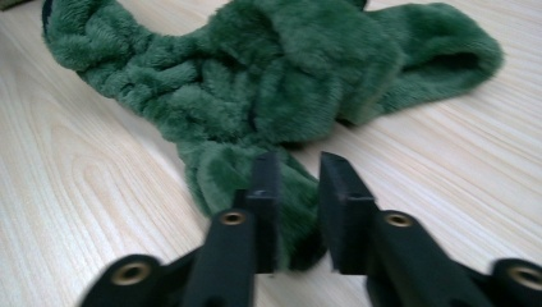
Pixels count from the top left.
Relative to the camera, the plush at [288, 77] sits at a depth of 14 centimeters.
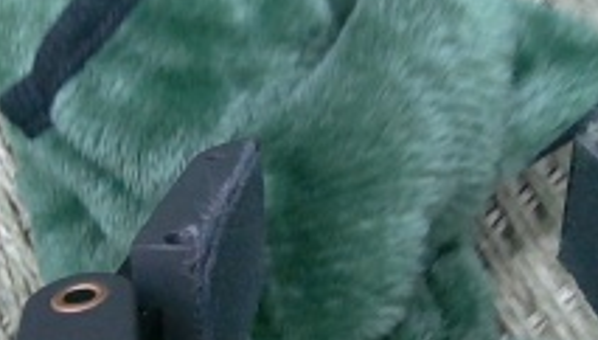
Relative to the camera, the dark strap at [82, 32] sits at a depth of 16 centimeters.
